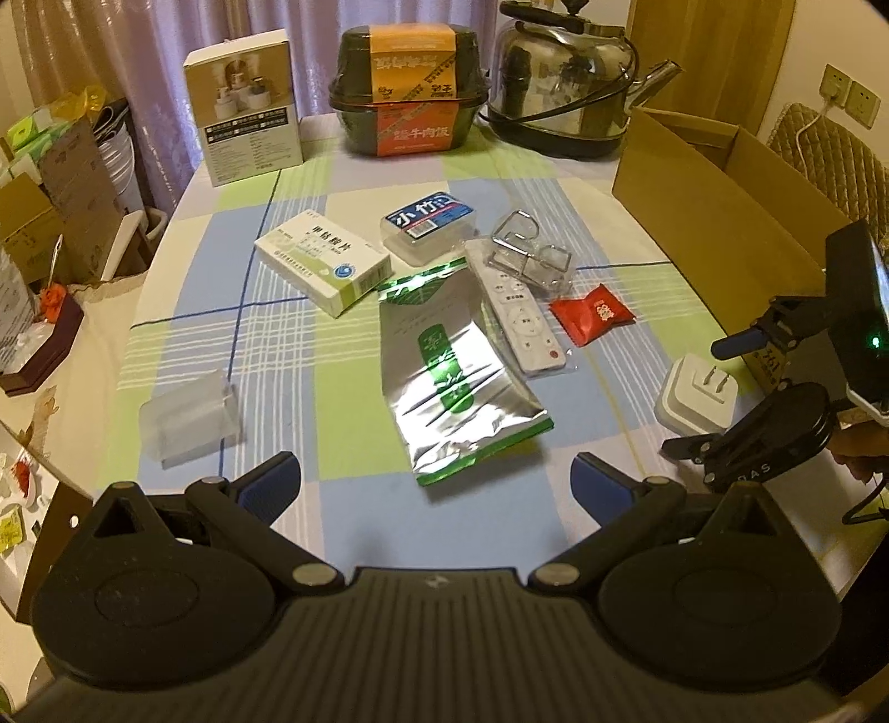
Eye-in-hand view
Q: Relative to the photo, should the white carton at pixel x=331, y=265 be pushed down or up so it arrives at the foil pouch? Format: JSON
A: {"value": "down"}
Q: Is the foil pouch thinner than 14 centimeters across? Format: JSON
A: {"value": true}
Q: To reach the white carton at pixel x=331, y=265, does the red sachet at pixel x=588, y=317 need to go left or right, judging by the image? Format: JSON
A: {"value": "left"}
